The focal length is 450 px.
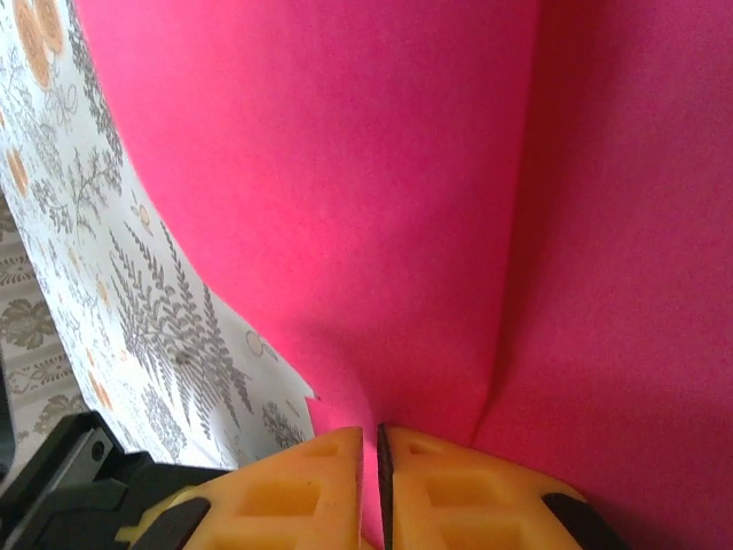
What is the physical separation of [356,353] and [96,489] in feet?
0.273

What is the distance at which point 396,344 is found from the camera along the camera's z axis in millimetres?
76

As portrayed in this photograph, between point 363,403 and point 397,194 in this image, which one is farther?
point 363,403

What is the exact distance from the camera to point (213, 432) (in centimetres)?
18.8

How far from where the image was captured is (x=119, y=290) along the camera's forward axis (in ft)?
0.750

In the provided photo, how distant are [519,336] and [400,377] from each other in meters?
0.026

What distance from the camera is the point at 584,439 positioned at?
5.9 cm

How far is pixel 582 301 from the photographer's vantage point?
0.053 meters

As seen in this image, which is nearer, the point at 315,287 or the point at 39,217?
the point at 315,287

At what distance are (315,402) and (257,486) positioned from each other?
0.143ft

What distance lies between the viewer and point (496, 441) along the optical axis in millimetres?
71

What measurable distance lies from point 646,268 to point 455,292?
0.082 feet

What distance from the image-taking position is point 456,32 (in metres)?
0.051

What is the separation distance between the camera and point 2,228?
0.547 metres

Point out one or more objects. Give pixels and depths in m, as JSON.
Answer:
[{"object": "paper", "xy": [401, 206], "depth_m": 0.066}]

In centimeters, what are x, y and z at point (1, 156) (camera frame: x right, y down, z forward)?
(-32.6, -10.5, 39.1)

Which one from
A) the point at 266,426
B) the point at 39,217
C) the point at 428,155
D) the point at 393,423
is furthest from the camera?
the point at 39,217

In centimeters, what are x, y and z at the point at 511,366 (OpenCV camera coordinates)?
(2.0, 1.3, 6.3)
